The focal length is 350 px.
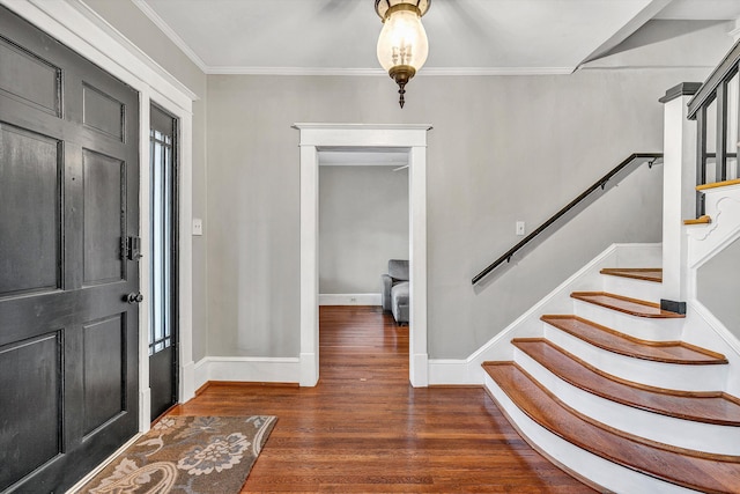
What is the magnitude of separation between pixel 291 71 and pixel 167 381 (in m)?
2.60

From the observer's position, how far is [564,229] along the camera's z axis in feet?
9.73

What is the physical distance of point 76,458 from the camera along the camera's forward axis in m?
1.72

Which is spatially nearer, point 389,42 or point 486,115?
point 389,42

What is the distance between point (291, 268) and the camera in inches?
118

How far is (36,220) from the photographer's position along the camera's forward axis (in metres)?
1.52

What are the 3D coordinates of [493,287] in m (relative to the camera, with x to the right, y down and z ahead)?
(1.05, 0.35, 2.98)

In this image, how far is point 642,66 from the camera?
9.55 ft

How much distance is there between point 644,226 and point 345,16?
9.51 ft

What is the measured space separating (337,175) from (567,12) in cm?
494

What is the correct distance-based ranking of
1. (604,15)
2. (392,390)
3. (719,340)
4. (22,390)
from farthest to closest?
(392,390), (604,15), (719,340), (22,390)

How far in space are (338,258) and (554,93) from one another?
15.2 ft

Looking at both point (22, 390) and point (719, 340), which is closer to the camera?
point (22, 390)

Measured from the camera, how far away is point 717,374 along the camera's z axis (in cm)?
184

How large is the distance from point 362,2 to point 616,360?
103 inches

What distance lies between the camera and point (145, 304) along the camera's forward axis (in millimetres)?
2172

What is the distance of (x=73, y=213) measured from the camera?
5.54ft

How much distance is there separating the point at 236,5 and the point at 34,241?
67.8 inches

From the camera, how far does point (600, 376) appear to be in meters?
2.09

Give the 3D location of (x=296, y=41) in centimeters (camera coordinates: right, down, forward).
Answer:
(-53, -149, 253)

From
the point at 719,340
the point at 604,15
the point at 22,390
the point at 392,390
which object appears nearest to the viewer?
the point at 22,390

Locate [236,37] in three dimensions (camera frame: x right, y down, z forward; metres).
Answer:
(-0.95, -1.50, 2.50)

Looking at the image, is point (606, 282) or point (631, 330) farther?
point (606, 282)
